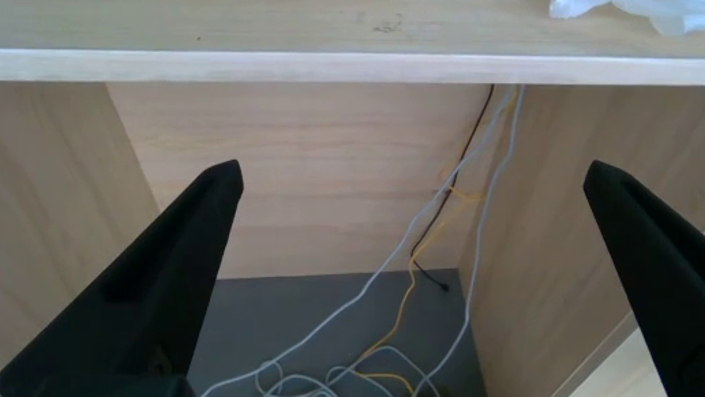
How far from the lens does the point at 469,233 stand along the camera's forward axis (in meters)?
1.10

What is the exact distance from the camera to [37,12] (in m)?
0.28

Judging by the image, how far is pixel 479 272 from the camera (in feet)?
3.41

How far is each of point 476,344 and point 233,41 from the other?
1019 mm

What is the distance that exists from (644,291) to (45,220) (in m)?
0.70

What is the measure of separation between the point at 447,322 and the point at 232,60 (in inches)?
39.58

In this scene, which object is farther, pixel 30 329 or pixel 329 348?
pixel 329 348

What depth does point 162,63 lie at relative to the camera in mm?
252

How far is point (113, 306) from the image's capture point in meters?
0.08

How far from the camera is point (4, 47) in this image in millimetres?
252

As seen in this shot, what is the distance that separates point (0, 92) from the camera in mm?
541

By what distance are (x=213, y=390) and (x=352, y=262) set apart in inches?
17.22

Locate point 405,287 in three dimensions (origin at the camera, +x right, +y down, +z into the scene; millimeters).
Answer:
(136, 238, 1182)

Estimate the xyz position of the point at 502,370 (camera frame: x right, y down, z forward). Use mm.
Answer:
(316, 367, 933)

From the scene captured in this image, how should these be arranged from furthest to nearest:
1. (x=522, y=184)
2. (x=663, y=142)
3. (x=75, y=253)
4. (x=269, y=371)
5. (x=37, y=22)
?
(x=269, y=371) > (x=522, y=184) > (x=75, y=253) > (x=663, y=142) > (x=37, y=22)

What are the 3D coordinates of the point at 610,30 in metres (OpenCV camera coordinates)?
(0.164, -0.107, 0.273)

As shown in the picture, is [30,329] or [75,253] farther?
[75,253]

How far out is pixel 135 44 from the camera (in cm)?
25.4

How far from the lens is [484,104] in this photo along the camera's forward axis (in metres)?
0.83

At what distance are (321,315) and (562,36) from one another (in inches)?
38.60

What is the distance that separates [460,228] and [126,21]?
92.7cm

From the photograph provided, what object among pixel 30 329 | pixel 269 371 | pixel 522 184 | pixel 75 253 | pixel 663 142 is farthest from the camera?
pixel 269 371

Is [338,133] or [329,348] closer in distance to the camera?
[338,133]
